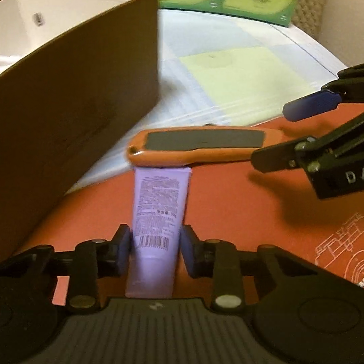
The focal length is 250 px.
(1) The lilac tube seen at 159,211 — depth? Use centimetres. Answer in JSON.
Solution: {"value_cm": 15.7}
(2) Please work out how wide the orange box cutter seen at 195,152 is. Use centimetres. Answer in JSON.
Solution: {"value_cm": 3.2}
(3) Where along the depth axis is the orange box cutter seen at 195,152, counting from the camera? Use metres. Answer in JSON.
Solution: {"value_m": 0.195}
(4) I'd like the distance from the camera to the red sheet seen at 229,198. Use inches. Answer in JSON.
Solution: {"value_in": 7.6}
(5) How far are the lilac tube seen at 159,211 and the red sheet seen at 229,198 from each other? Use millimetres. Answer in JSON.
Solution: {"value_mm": 66}
